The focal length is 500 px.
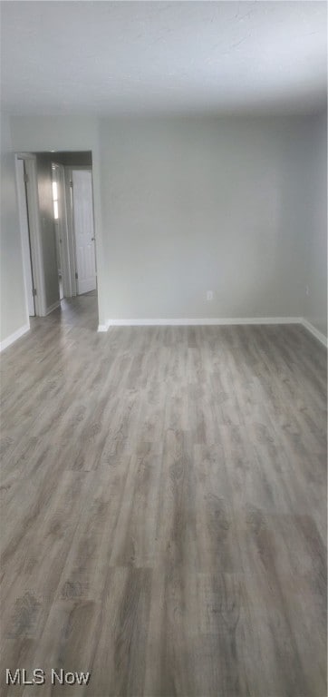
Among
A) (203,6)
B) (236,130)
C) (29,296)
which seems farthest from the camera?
(29,296)

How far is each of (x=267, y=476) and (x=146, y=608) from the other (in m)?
1.17

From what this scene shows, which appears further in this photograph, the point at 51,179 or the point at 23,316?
the point at 51,179

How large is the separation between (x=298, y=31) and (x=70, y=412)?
9.54 ft

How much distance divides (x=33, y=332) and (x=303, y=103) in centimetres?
394

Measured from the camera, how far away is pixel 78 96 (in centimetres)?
461

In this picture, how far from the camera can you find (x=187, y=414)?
3764 mm

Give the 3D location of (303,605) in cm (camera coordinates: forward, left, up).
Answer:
(195, -54, -99)

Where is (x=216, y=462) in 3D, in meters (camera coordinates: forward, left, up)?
(3.06, -0.32, -0.69)

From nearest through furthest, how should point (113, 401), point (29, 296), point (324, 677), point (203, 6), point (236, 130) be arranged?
point (324, 677) < point (203, 6) < point (113, 401) < point (236, 130) < point (29, 296)

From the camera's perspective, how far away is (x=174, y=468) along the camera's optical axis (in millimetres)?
2986

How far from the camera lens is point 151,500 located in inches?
105

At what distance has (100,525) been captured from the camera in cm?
246

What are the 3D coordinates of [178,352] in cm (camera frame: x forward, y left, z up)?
(534, -15, -4)

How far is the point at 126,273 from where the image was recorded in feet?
20.9

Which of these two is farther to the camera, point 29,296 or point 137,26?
point 29,296

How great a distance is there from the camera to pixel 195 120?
5.89 meters

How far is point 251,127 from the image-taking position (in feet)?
19.4

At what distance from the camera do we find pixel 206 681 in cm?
166

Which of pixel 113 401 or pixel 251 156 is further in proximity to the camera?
pixel 251 156

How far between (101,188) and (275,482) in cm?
433

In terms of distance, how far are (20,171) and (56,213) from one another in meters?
2.24

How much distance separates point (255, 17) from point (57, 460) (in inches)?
108
